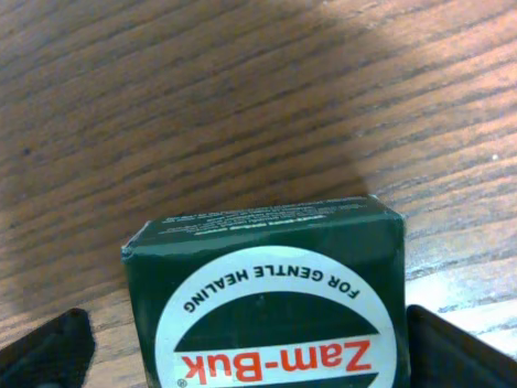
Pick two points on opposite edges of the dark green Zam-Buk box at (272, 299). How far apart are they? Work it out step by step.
True size ≈ 5.8 cm
Opposite edges: (133, 304), (404, 295)
Size in pixels = sqrt((404 - 133)^2 + (304 - 295)^2) = 271 px
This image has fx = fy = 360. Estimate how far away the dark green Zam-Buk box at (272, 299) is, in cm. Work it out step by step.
Distance = focal length * true size / size in pixels = 360 * 5.8 / 271 = 7.7 cm
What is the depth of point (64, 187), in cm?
10.6
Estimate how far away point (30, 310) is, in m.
0.114
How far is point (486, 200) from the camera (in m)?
0.099
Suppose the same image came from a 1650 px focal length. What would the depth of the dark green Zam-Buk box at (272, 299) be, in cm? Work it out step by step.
Distance = focal length * true size / size in pixels = 1650 * 5.8 / 271 = 35.3 cm
